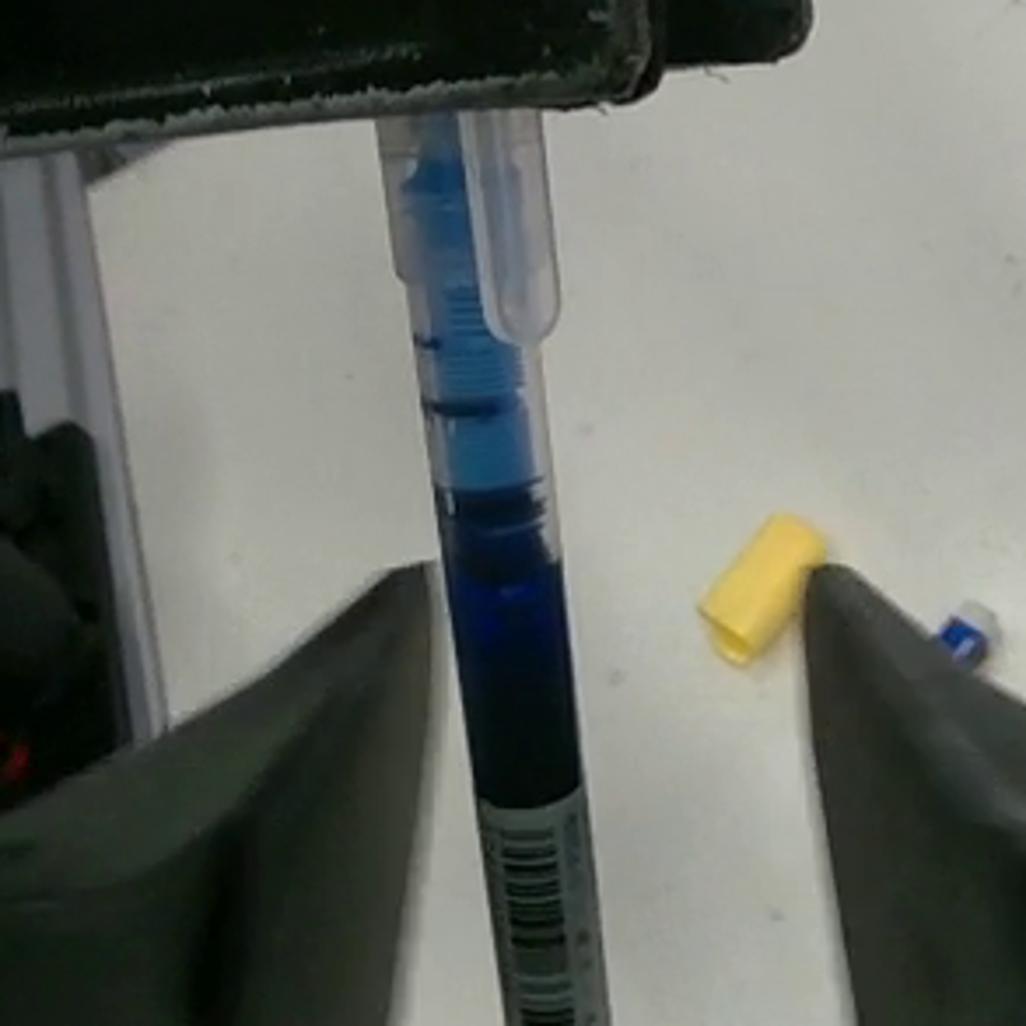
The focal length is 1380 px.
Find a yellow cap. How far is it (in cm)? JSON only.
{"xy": [754, 600], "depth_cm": 40.3}
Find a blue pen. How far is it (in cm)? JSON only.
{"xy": [467, 173], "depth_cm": 9.6}
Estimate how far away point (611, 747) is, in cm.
40.9
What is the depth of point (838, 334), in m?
0.466
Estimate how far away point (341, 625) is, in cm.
12.2
